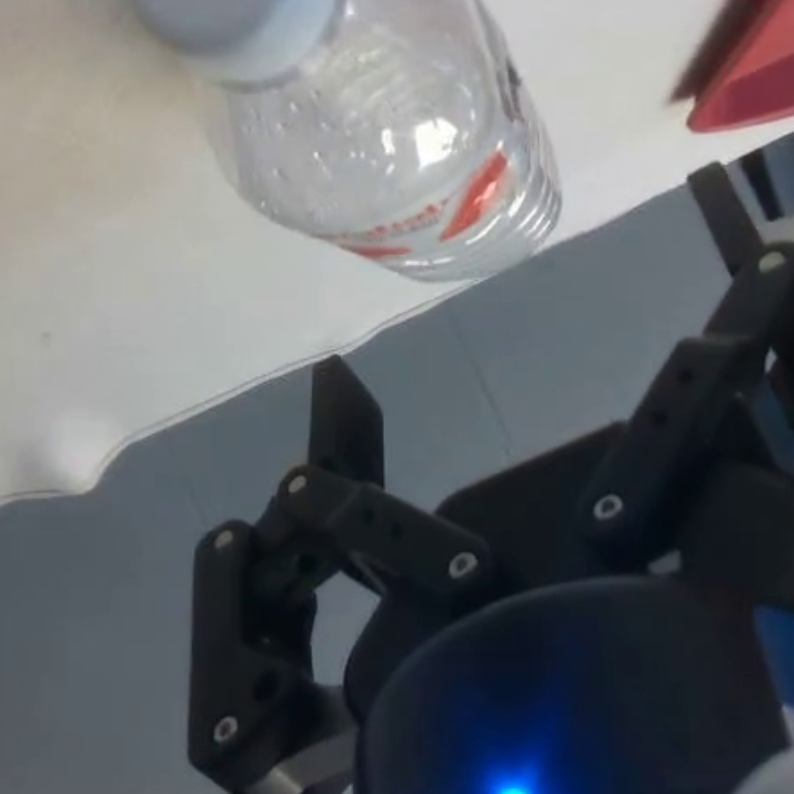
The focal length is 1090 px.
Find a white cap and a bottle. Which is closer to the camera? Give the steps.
White cap: pixel (242, 34), depth ≈ 17.2 cm
Bottle: pixel (373, 120), depth ≈ 20.7 cm
Depths: 17.2 < 20.7
Closer to the camera: white cap
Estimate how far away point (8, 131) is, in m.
0.265
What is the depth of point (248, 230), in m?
0.424
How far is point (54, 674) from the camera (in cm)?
138.1
